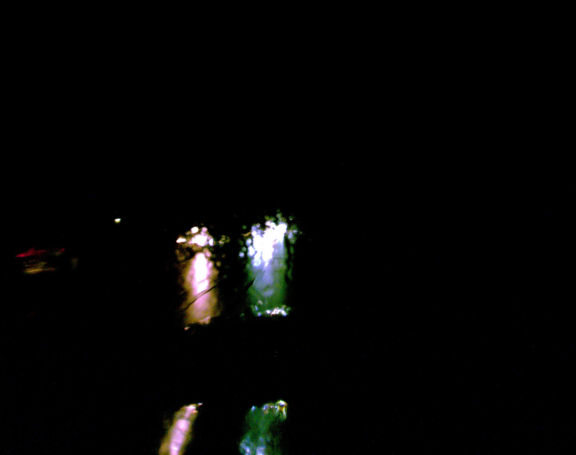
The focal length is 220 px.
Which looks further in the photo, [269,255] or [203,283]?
[269,255]

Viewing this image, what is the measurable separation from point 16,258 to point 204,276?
4434 millimetres

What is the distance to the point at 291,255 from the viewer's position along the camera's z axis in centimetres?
1236

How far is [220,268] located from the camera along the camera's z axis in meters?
8.43

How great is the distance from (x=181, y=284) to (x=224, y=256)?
591 cm

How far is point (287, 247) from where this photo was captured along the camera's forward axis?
17.8 metres

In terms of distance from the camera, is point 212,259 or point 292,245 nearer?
point 212,259

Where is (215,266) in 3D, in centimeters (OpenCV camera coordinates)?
(-320, 166, 901)

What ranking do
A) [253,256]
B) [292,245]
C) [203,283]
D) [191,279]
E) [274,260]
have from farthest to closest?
[292,245], [253,256], [274,260], [191,279], [203,283]

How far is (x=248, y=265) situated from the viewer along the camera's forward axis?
9096 millimetres

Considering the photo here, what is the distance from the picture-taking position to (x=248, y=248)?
1721 cm

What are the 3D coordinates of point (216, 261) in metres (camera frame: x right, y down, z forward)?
(-3.58, 1.64, 10.22)

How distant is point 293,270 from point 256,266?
1.67m

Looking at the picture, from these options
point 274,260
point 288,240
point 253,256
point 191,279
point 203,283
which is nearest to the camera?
point 203,283

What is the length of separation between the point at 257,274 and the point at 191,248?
32.0 feet

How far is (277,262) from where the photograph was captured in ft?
32.8

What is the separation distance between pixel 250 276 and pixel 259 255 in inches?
238

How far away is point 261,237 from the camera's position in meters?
28.4

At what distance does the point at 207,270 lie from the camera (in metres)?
8.11

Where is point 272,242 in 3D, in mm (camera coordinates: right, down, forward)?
(-2239, 1837, 25192)

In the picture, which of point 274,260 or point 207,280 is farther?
point 274,260

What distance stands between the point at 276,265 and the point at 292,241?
56.4ft

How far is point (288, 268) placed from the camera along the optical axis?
326 inches
